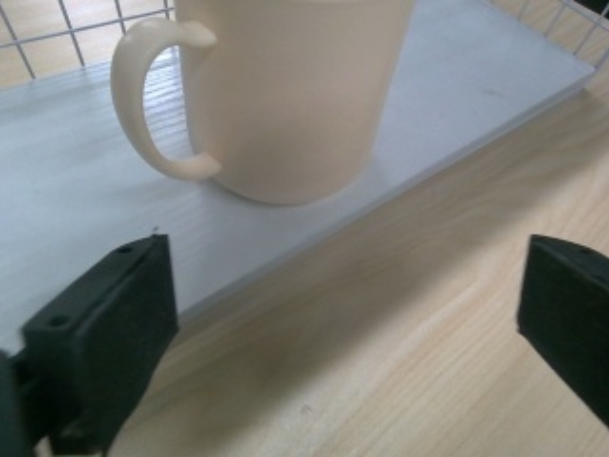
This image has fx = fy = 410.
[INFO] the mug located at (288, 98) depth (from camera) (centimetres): 13.4
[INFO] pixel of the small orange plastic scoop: Not in frame.
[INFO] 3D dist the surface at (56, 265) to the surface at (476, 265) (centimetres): 18.0
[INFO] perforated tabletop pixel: No perforated tabletop in view.
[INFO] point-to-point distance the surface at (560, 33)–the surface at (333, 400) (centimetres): 35.5
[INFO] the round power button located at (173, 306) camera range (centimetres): No round power button in this image.
